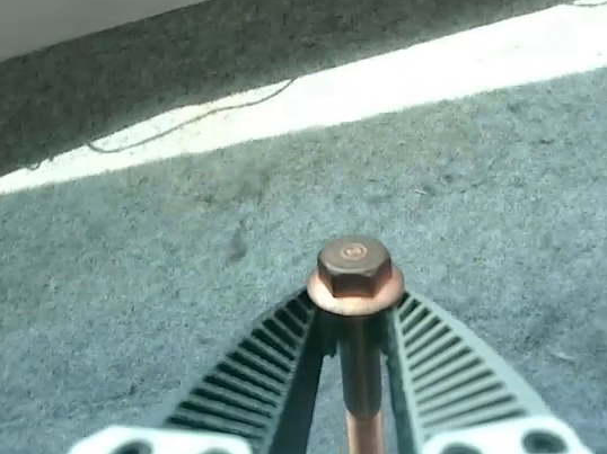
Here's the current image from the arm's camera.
The range from the camera to the hex-headed bolt seen at [354, 263] is 10 centimeters.
